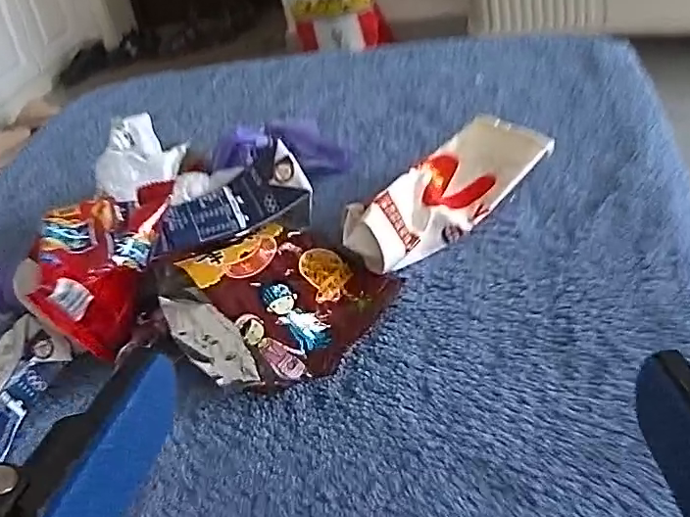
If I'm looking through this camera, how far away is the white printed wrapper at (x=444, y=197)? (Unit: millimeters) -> I'd estimate 320 millimeters.
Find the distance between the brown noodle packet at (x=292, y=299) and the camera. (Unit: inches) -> It's roughly 10.5 inches from the lens.
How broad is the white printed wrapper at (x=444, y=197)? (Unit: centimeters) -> Best guess: 4.5 centimeters.
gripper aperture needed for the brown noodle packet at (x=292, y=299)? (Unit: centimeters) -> 8.5 centimeters, roughly.
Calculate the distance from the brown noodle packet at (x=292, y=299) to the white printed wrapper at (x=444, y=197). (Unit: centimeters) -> approx 10.0 centimeters
